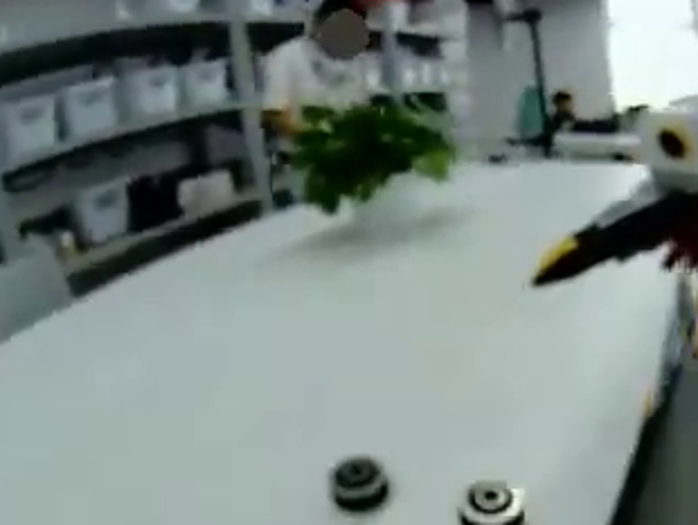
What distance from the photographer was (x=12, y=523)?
0.333 meters

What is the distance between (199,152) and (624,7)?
4.176 m

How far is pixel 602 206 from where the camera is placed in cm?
100.7

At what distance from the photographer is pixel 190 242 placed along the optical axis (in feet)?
9.285

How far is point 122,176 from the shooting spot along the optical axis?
8.361 feet

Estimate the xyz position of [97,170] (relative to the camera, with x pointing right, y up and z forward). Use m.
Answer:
(-1.417, 0.580, 2.435)

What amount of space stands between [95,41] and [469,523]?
247.7 cm

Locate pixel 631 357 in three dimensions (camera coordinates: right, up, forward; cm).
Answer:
(28.3, -8.5, 41.4)

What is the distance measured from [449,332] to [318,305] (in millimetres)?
222

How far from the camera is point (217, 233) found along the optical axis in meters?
2.963

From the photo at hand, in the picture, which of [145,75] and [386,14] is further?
[386,14]

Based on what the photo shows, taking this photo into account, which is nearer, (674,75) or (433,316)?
(433,316)

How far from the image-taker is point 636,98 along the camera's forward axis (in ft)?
12.992

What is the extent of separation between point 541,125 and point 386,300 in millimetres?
1693

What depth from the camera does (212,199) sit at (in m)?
2.613

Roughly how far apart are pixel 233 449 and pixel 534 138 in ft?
6.554

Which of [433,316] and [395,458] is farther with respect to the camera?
[433,316]

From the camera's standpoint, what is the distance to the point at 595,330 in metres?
0.479

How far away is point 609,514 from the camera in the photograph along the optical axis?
24.5cm

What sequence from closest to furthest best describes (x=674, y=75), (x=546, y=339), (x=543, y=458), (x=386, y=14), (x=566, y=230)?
(x=543, y=458)
(x=546, y=339)
(x=566, y=230)
(x=386, y=14)
(x=674, y=75)

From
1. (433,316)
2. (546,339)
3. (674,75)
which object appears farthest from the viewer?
(674,75)

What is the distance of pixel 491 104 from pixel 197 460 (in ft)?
16.874

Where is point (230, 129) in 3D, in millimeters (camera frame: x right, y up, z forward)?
(-770, 884, 2993)
